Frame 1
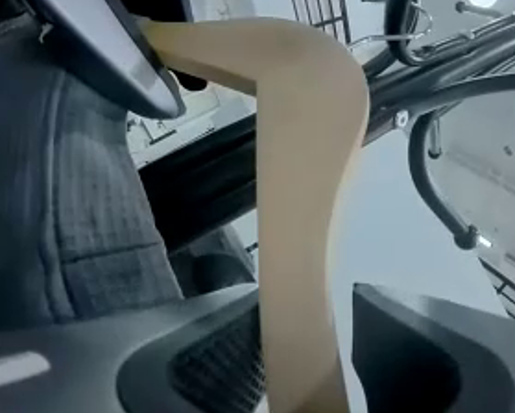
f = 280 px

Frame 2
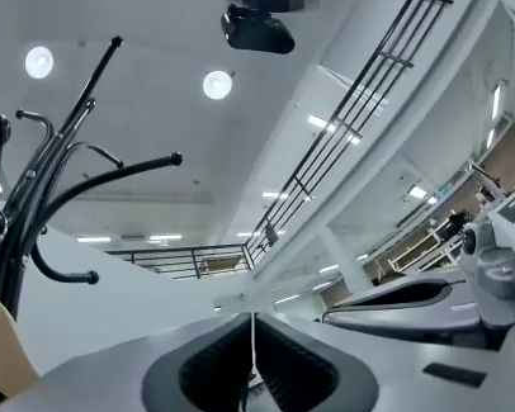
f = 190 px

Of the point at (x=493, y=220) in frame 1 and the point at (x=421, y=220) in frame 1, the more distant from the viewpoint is the point at (x=493, y=220) in frame 1.
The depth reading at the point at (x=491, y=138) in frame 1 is 417 centimetres.
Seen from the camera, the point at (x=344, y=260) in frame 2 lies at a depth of 289 centimetres.
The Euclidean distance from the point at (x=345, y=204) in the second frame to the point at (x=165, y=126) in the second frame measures 451 centimetres.
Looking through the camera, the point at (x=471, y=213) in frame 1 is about 572 centimetres away.
